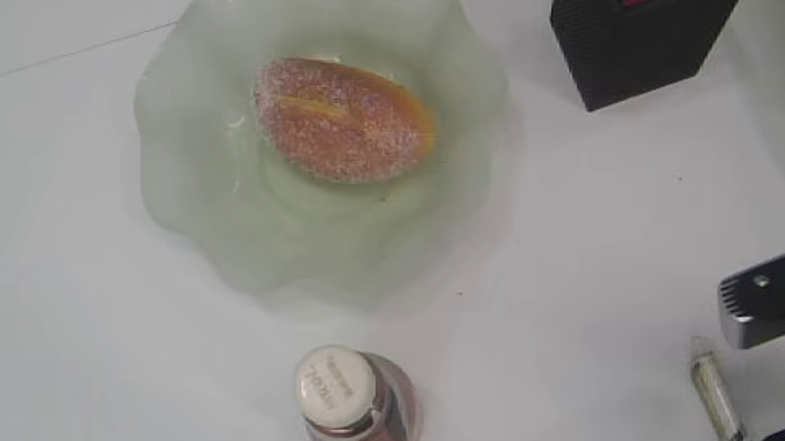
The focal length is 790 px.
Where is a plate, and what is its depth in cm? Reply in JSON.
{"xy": [179, 158], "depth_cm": 47.9}
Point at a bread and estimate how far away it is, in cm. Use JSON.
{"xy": [345, 118], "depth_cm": 44.8}
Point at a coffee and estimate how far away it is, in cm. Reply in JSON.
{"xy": [355, 409], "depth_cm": 31.0}
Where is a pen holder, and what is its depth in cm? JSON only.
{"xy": [647, 39], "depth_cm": 43.0}
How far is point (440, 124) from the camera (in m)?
0.486
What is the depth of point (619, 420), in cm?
45.4
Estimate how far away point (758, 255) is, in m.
0.468
